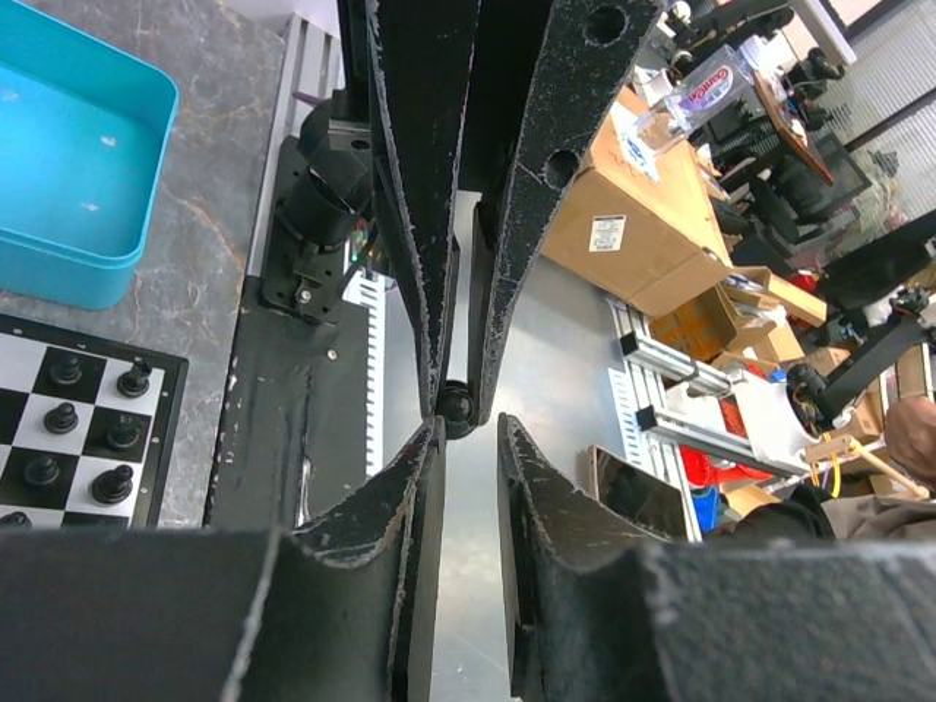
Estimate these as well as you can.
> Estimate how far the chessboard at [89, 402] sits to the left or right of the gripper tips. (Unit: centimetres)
Left by 22.7 cm.
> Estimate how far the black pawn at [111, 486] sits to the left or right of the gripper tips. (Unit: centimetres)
Left by 20.2 cm.
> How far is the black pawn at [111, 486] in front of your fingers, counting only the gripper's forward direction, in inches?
2.7 in.
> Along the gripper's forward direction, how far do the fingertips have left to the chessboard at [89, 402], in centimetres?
11.5 cm.
